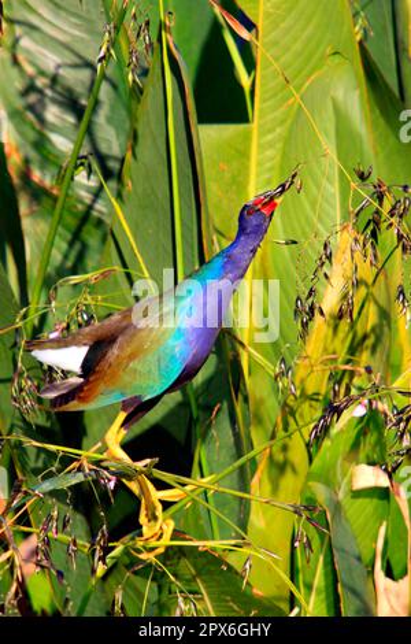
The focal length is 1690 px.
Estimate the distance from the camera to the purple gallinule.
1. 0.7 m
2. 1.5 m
2
